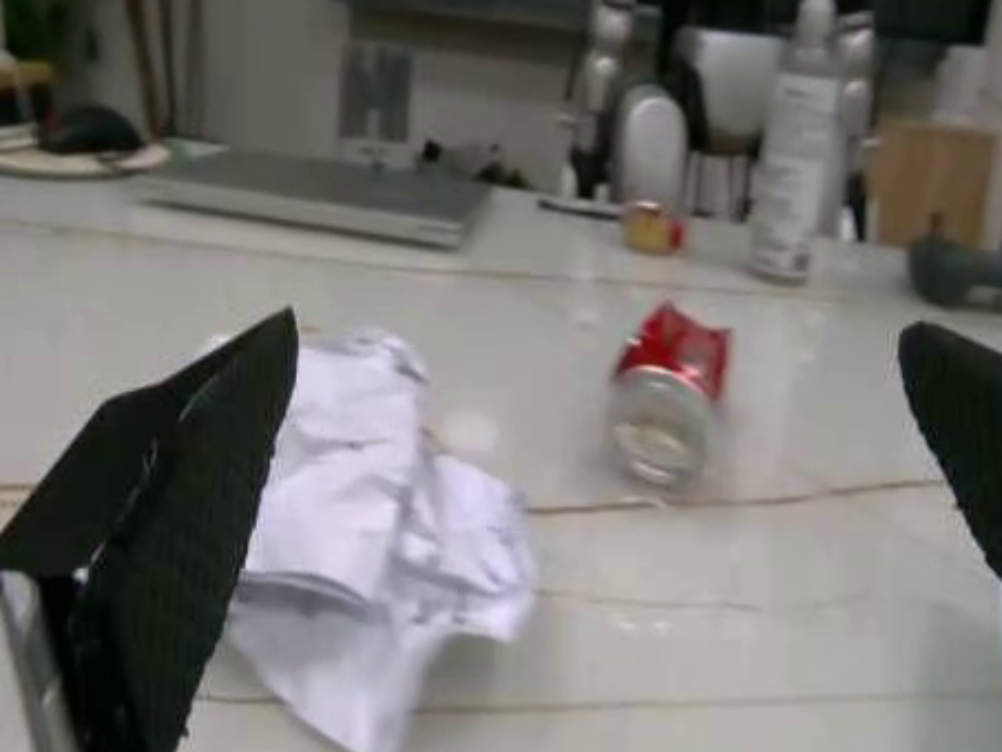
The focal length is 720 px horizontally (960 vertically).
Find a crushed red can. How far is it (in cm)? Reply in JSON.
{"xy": [671, 374], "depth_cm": 31.4}
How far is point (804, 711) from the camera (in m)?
0.243
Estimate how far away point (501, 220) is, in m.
0.718
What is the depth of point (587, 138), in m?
0.984
